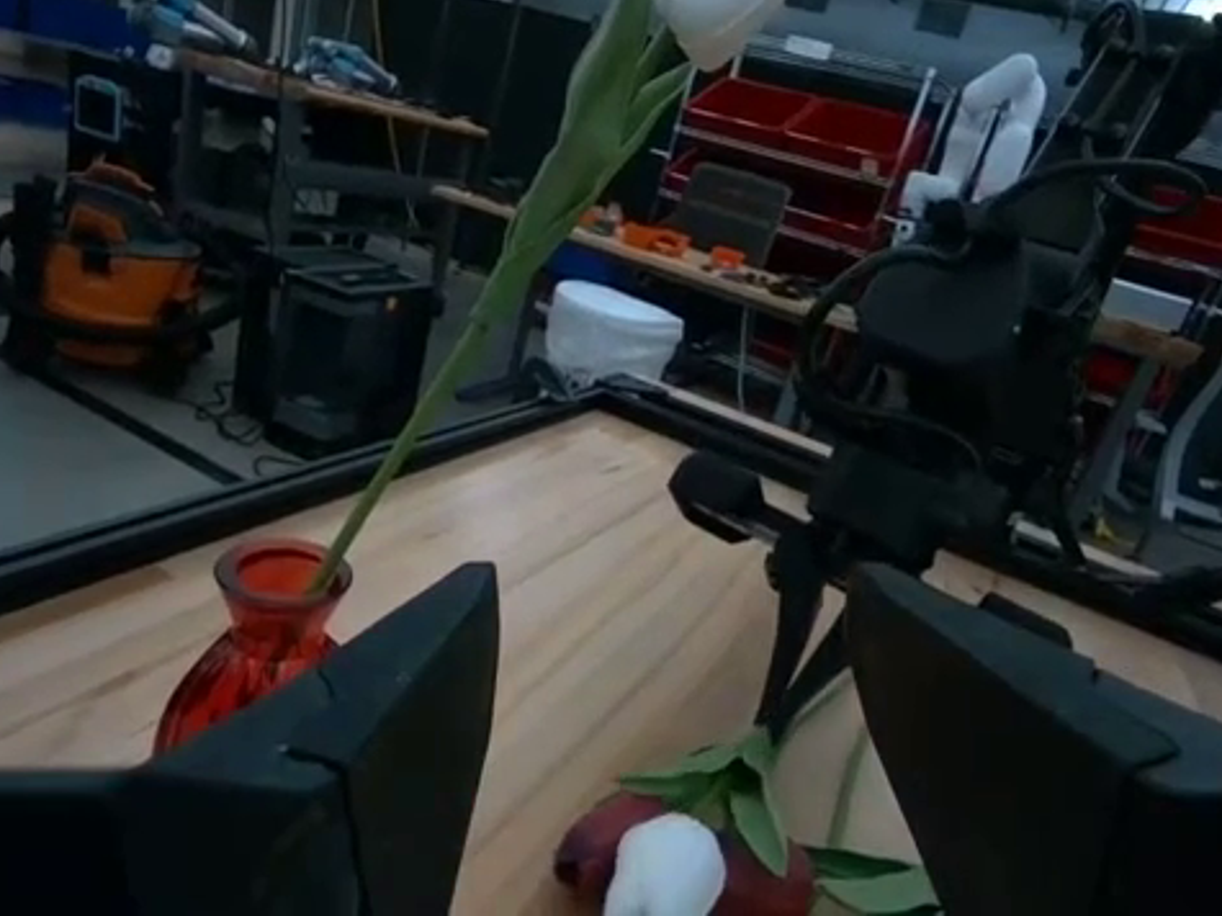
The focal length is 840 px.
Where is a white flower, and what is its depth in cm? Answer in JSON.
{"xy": [670, 863], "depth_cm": 27.3}
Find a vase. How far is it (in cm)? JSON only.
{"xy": [276, 644], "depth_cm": 23.3}
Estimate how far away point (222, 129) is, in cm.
358.3
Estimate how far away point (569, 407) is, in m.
0.79
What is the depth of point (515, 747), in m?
0.36
